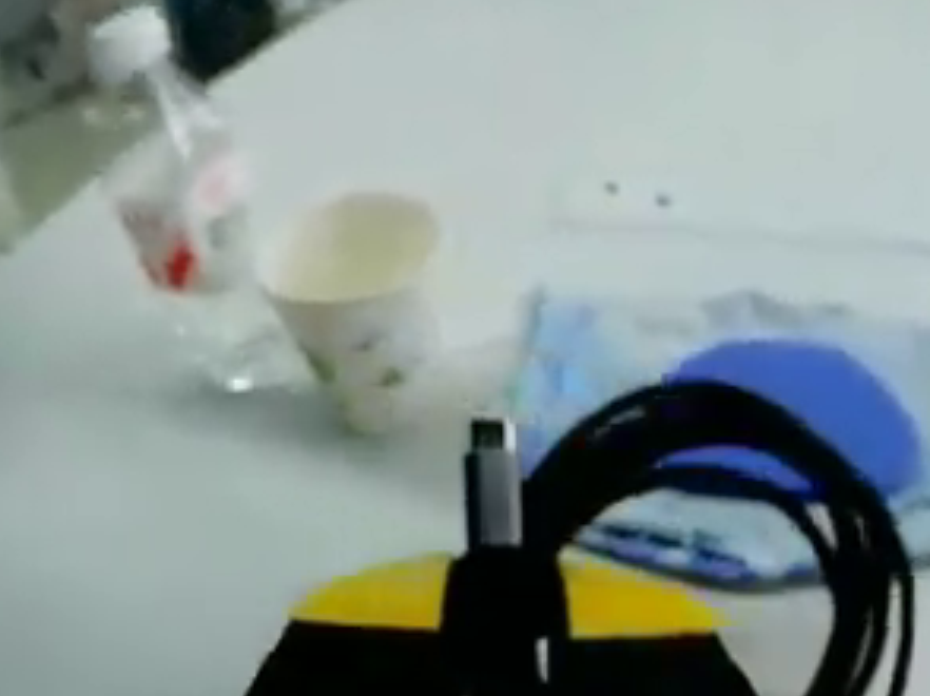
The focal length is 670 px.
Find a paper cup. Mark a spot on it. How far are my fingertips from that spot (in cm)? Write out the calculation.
Where the fingertips would meet: pixel (545, 542), depth ≈ 12.8 cm
Paper cup: pixel (343, 273), depth ≈ 26.7 cm
Forward = object depth − fingertip depth = 26.7 − 12.8 = 13.9 cm
Right of the fingertips ≈ -7.1 cm
Down from the fingertips ≈ -5.3 cm
Total distance = √(forward² + right² + down²) = √(13.9² + (-7.1)² + (-5.3)²) = 16.5 cm
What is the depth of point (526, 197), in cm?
39.7
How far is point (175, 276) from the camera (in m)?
0.254
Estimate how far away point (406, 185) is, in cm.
43.2
